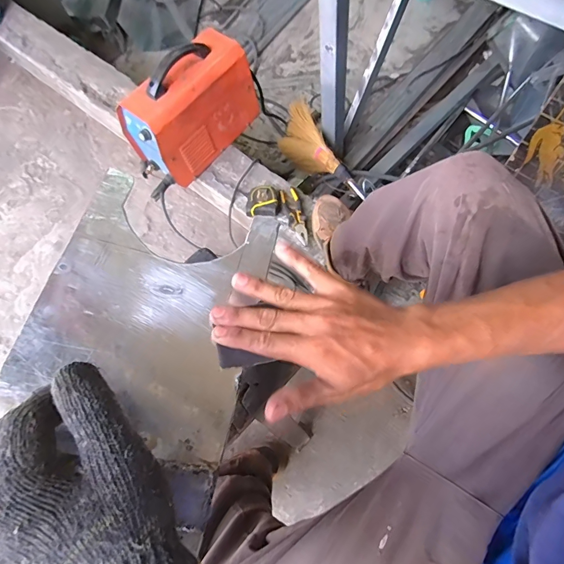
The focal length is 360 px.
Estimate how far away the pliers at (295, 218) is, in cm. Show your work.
Edges: (294, 187), (305, 243)
True size across the view ≈ 14.7 cm
Size in pixels = √((305 − 294)² + (243 − 187)²) = 57 px
Depth = focal length × true size ÷ size in pixels = 360 × 14.7 ÷ 57 = 92.8 cm
